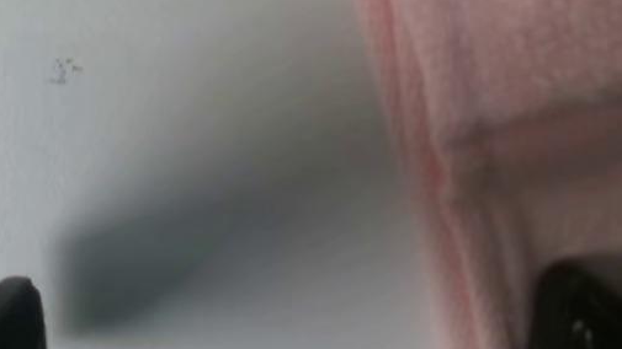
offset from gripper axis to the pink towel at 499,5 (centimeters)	right: 2.8; up: 5.2
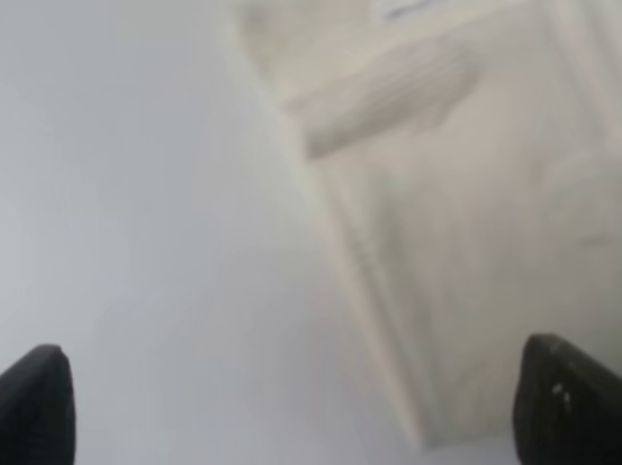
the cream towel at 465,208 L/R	right
